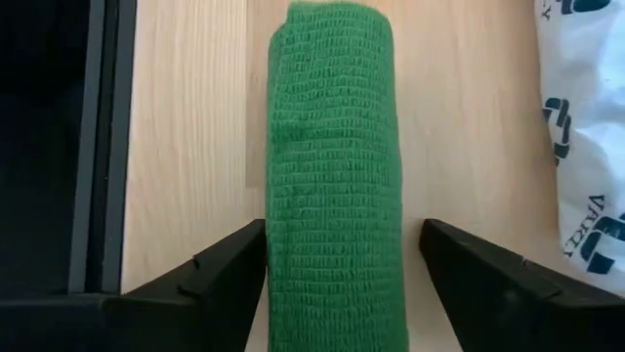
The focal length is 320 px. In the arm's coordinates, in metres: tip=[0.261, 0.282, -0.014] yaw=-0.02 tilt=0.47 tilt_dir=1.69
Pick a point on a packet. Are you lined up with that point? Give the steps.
Packet: pixel (586, 137)
Where the gripper would land: (344, 231)
Gap right in the image ≈ 0.062 m
Gap up in the image ≈ 0.026 m
Image right, in the arm's axes = (cos(yaw), sin(yaw)) = (cos(-0.02), sin(-0.02)) = (1.000, -0.020)
Image up, in the arm's axes = (-sin(yaw), cos(yaw)) = (0.020, 1.000)
Move = gap right × image right + gap up × image up = 0.062 × (1.000, -0.020) + 0.026 × (0.020, 1.000) = (0.063, 0.025) m
Target = tip + move = (0.261, 0.282) + (0.063, 0.025) = (0.324, 0.307) m
Length of the move = √(0.063² + 0.025²) = 0.068 m
Lined up (within 0.02 m)? 0.068 ≥ 0.02, so no
